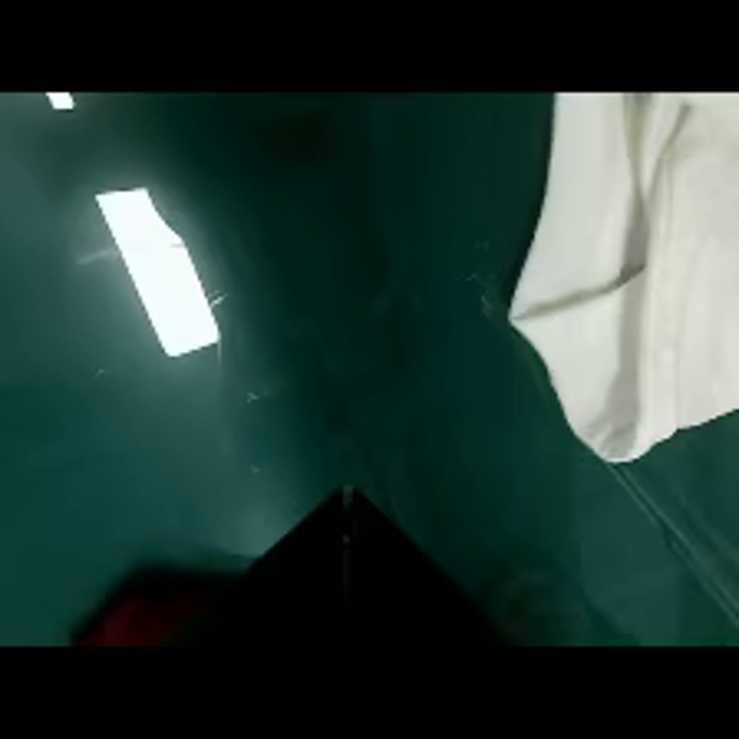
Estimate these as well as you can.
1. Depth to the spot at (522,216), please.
About 265 millimetres.
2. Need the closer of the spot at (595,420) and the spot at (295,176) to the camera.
Going with the spot at (295,176).
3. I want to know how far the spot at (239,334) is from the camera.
The camera is 267 millimetres from the spot at (239,334).
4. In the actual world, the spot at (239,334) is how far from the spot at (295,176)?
It's about 57 millimetres.
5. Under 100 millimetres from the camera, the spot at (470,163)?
No.
